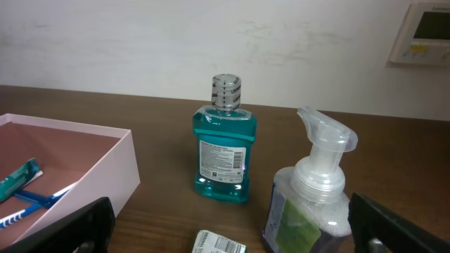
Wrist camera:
### How far away from the fingertips is the toothpaste tube located at column 16, row 180?
(A) 0.356 m
(B) 0.670 m
(C) 2.374 m
(D) 1.261 m
A

### Along the approach axis, how far is the teal bottle located at column 226, row 123 ahead of the jaws?
(A) 0.391 m
(B) 0.105 m
(C) 0.252 m
(D) 0.163 m
D

